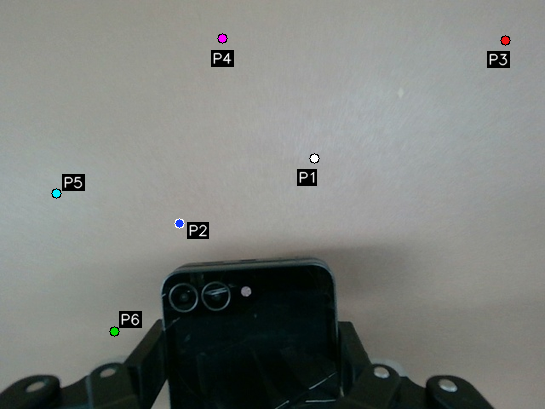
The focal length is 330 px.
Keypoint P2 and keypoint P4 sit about 108 mm from each other.
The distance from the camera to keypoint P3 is 172 mm.
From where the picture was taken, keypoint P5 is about 197 mm away.
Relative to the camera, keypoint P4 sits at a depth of 187 mm.
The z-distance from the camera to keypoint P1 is 182 mm.
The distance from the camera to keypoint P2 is 190 mm.
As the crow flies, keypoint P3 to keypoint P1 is 117 mm.
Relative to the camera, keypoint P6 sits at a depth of 195 mm.
